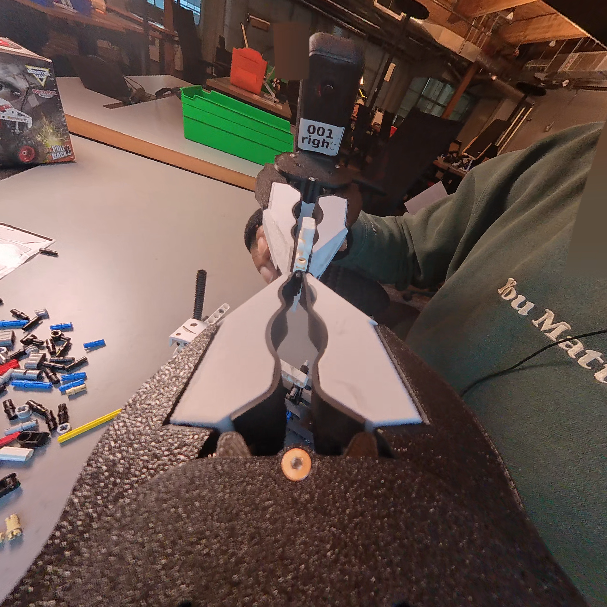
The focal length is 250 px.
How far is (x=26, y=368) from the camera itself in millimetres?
207

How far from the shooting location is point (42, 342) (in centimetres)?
22.5

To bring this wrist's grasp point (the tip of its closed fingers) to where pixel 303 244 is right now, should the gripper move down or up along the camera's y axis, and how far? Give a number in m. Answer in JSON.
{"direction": "up", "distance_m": 0.020}

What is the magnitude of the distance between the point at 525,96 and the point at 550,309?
23.012ft

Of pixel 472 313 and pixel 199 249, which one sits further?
pixel 199 249

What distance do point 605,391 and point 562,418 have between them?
0.098 feet

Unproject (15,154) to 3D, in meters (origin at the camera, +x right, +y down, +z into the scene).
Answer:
(-0.442, -0.228, 0.390)

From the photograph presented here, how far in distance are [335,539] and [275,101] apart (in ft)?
11.413

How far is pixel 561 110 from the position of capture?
4.353m

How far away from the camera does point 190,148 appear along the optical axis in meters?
0.628

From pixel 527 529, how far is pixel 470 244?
0.343 m

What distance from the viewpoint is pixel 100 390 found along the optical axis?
21.8cm

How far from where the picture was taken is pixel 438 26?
15.158 ft

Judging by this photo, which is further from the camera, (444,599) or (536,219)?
(536,219)

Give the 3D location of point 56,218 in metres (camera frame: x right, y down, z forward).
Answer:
(-0.338, -0.117, 0.348)

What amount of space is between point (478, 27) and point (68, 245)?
7.346 m

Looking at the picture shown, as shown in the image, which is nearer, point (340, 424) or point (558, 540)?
point (340, 424)

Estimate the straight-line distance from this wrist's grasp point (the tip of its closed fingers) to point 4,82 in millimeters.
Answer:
535

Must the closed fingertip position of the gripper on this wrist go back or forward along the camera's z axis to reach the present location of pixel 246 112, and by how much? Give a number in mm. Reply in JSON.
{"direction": "forward", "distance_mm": 637}

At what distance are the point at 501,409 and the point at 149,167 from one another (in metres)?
0.715

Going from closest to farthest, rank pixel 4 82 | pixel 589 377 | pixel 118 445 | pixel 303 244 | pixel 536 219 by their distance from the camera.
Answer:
pixel 118 445 → pixel 303 244 → pixel 589 377 → pixel 536 219 → pixel 4 82

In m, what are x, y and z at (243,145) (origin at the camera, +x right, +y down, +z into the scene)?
(-0.162, -0.424, 0.684)

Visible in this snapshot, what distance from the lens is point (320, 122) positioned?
8.62 inches

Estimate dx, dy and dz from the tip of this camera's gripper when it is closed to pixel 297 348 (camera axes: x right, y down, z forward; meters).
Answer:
(-0.008, 0.072, 0.172)

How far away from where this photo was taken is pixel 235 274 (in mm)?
390

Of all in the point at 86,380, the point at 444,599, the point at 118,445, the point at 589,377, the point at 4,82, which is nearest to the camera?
the point at 444,599

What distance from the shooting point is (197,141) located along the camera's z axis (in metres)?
0.673
